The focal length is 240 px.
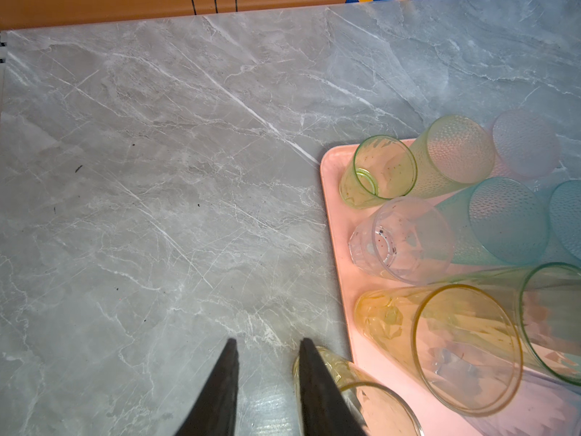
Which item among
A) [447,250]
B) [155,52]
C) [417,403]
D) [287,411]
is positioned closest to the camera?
[447,250]

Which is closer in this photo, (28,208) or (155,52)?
(28,208)

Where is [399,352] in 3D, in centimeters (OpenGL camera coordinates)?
(8.5, -9.9, -20.3)

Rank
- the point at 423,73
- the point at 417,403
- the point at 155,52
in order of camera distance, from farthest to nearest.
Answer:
the point at 423,73, the point at 155,52, the point at 417,403

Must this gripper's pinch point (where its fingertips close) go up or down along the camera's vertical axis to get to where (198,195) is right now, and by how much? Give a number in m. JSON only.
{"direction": "up", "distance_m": 0.078}

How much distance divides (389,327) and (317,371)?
16.8cm

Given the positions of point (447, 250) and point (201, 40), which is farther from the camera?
point (201, 40)

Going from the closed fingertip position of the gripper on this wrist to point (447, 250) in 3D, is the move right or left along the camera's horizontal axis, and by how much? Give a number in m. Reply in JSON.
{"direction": "right", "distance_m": 0.164}

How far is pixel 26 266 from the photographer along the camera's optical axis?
28.0 centimetres

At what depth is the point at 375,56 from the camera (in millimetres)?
417

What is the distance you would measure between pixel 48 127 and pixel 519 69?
2.487 feet

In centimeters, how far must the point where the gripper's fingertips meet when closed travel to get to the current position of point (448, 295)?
16.4

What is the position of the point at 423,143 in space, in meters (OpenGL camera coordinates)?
(0.142, 0.076, -0.276)

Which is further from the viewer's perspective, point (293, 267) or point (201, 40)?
point (201, 40)

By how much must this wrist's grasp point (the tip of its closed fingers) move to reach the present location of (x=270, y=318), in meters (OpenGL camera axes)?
(-0.019, -0.069, -0.213)

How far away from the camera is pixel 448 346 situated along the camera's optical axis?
201 mm

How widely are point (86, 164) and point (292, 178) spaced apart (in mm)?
287

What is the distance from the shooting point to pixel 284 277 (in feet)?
1.05

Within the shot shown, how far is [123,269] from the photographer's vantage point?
0.969 feet

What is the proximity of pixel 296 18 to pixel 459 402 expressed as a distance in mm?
507

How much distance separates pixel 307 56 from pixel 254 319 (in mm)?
386

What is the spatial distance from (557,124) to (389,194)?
343mm

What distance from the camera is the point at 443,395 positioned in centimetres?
18.2

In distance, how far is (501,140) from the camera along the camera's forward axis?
28.5 cm

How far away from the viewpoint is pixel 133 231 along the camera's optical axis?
1.005ft

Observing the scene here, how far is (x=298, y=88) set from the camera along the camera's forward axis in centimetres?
38.4

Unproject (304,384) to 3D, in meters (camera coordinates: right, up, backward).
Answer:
(0.004, -0.050, -0.079)
